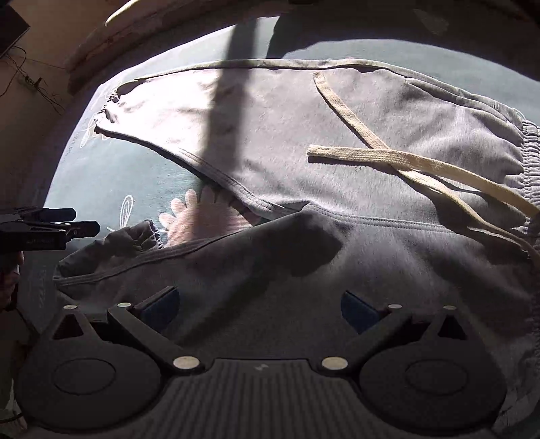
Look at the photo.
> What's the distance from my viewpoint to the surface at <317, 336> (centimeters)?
about 20.0 centimeters
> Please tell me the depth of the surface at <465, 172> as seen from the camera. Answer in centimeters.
about 17.5 centimeters
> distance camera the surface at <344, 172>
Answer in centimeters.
about 24.2 centimeters
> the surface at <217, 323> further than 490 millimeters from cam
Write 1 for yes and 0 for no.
0
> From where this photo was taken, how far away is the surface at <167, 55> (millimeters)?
about 510 millimeters
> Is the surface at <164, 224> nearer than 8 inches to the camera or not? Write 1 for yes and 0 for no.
0
